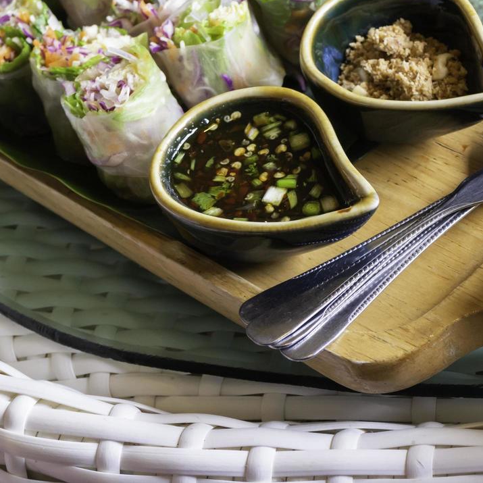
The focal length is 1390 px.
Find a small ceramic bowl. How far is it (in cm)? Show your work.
Pixel: (263, 232)
Opposite edges: (150, 172), (377, 198)
Size in the image = √((377 − 150)² + (198 − 172)²) = 228 px
True size ≈ 8.5 cm
Depth = focal length × true size ÷ size in the image = 1390 × 8.5 ÷ 228 = 51.8 cm
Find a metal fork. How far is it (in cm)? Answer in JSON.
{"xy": [381, 248], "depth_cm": 52.0}
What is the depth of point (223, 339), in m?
0.540
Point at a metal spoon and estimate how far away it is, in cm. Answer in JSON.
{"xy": [350, 265], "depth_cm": 51.5}
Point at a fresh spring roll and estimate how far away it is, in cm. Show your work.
Pixel: (122, 116)
Opposite edges: (121, 48), (124, 197)
Size in the image = √((124 − 121)² + (197 − 48)²) = 149 px
True size ≈ 6.0 cm
Depth = focal length × true size ÷ size in the image = 1390 × 6.0 ÷ 149 = 56.0 cm
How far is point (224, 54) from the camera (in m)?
0.574
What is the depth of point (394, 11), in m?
0.593
